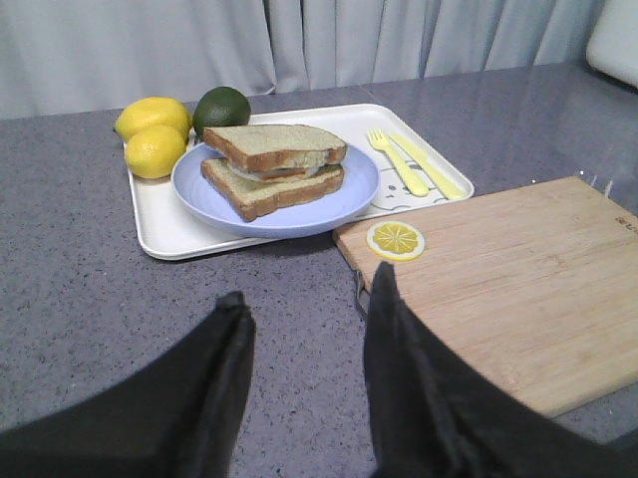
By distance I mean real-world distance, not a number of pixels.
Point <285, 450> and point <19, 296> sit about 10.4 inches from each other.
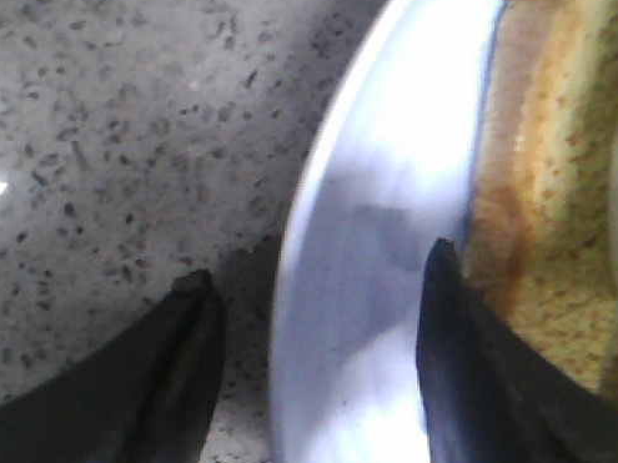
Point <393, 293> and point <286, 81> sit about 2.1 inches from each other.
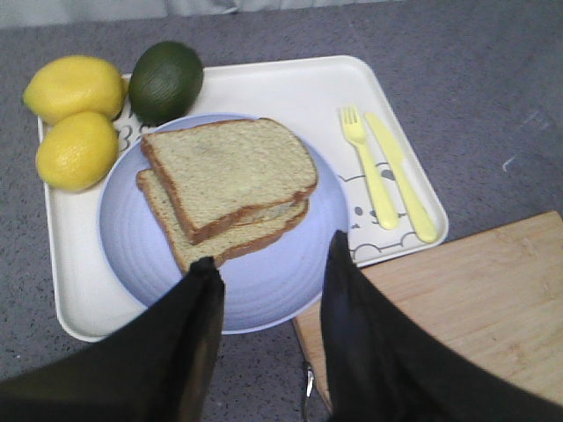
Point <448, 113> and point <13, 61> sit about 19.9 inches from each other.
